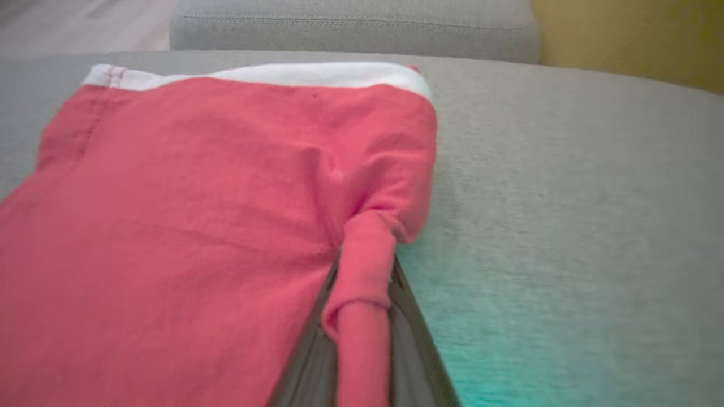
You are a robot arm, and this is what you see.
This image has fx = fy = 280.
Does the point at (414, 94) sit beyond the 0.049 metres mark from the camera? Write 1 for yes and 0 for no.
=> 1
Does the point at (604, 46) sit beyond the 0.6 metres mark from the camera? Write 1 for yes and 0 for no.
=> 0
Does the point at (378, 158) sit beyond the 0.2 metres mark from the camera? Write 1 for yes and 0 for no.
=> 0
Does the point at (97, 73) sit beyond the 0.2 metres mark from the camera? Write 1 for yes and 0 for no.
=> 0
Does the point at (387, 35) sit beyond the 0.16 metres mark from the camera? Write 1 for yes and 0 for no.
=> 1
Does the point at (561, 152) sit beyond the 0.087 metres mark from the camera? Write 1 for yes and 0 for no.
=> 1
